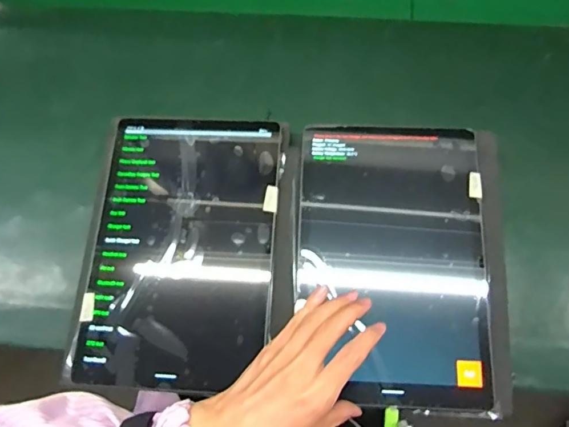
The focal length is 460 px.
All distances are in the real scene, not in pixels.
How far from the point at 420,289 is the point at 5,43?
53.4cm

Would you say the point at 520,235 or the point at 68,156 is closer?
the point at 520,235

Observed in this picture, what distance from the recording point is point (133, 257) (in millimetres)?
424

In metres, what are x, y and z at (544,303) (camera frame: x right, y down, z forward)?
(0.247, 0.086, 0.427)

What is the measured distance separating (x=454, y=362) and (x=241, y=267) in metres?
0.201

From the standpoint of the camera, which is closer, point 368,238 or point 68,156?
point 368,238

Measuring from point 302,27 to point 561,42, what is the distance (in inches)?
11.19

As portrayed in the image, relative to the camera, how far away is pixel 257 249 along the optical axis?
0.419 m

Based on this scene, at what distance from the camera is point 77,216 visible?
48.1 centimetres

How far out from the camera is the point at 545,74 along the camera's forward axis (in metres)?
0.478

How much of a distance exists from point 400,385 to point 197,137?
0.965 feet

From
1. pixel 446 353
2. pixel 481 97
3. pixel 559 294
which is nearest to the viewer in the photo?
pixel 446 353

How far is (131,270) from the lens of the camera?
0.421 meters

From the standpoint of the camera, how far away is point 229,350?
392 millimetres

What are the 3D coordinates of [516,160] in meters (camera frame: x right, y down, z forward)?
(0.233, -0.053, 0.452)

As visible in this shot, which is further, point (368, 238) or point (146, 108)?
point (146, 108)

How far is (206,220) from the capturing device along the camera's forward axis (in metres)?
0.429

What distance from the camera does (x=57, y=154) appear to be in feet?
1.649

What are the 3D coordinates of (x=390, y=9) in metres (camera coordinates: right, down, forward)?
(0.123, -0.237, 0.527)

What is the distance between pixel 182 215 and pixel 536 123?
1.208 feet

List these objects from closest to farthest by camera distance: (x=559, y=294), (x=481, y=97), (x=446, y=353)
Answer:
(x=446, y=353)
(x=559, y=294)
(x=481, y=97)

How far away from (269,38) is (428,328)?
355 millimetres

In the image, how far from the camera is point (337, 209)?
42.5cm
